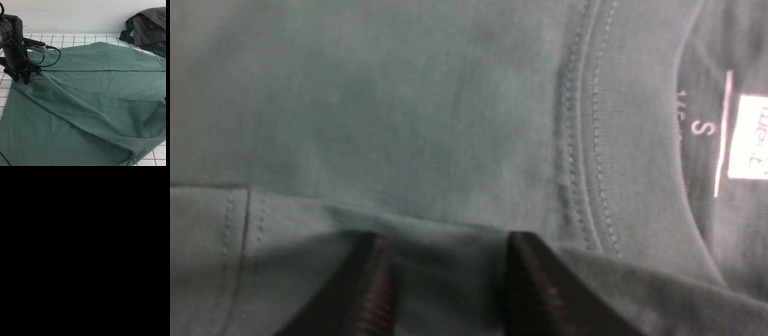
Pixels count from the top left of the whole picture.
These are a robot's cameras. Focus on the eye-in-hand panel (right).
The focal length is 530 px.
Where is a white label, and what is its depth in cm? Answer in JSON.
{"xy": [759, 137], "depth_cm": 13.0}
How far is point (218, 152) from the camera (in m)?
0.119
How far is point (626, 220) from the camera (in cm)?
12.8
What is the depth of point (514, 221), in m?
0.127
